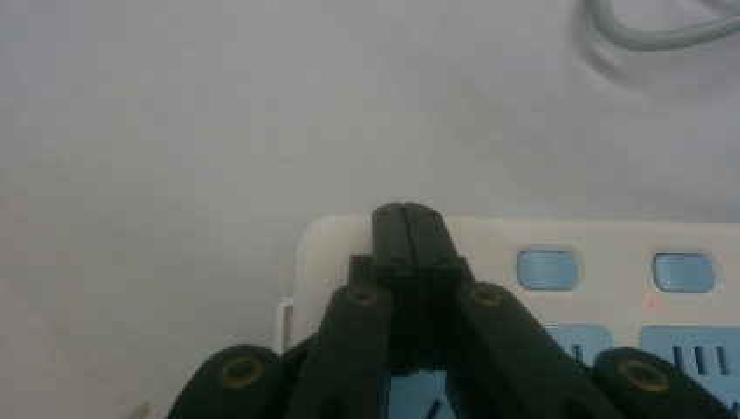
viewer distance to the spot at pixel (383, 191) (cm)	14.7
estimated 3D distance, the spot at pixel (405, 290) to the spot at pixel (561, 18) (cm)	15.5
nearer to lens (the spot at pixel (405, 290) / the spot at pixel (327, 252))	spot at pixel (405, 290)
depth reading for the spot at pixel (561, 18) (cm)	16.6
